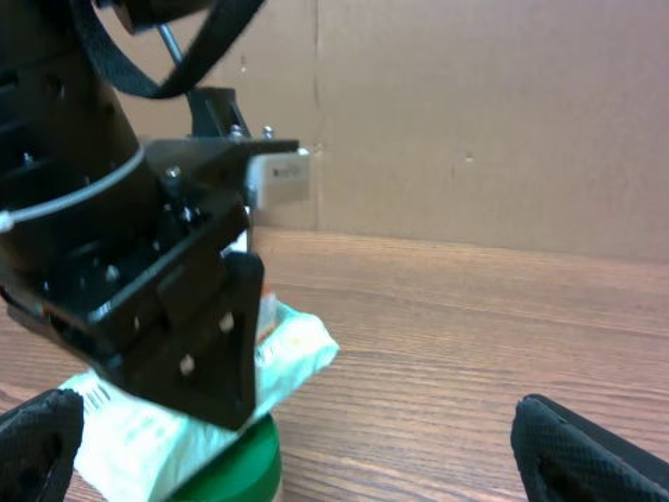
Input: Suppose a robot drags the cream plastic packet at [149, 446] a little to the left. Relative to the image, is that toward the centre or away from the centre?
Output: Away from the centre
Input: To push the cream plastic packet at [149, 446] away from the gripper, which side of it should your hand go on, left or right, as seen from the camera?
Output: Right
